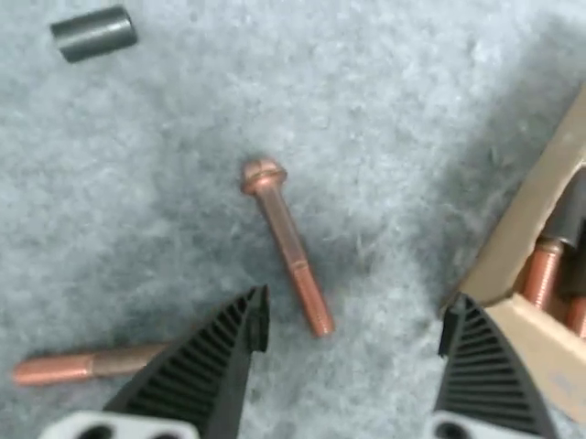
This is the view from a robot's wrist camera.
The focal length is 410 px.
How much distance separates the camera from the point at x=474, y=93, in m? 0.198 m
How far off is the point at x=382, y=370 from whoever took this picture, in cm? 15.3 cm
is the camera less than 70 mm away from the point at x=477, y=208 no
